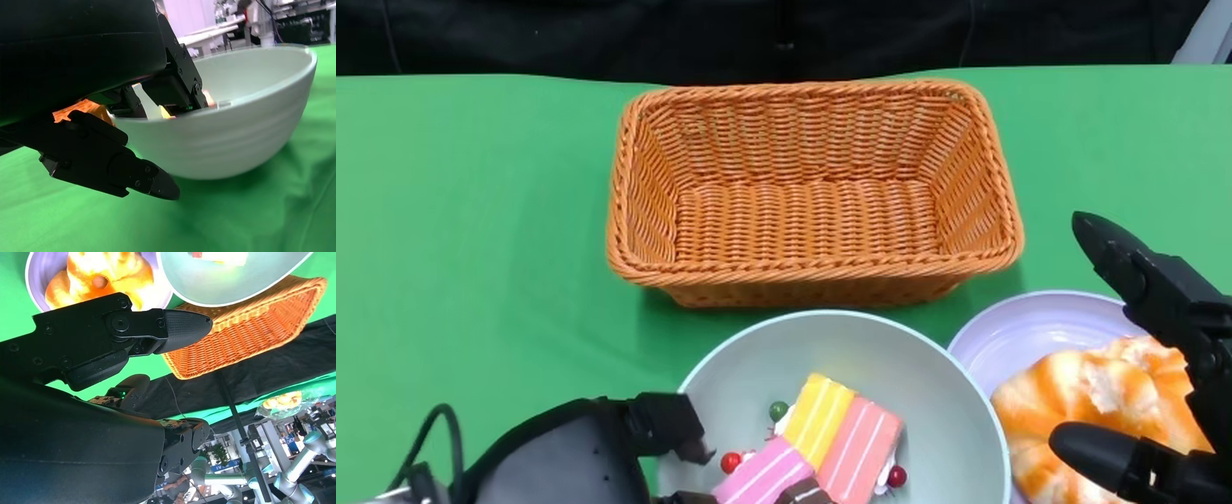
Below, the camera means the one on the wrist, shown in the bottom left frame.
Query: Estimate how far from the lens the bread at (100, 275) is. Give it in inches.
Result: 10
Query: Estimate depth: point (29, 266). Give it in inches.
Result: 9
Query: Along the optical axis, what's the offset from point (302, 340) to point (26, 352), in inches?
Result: -33
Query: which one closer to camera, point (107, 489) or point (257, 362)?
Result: point (107, 489)
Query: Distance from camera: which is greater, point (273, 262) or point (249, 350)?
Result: point (249, 350)
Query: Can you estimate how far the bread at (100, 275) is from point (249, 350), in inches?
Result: 14
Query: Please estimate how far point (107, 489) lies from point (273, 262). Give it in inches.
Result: 14
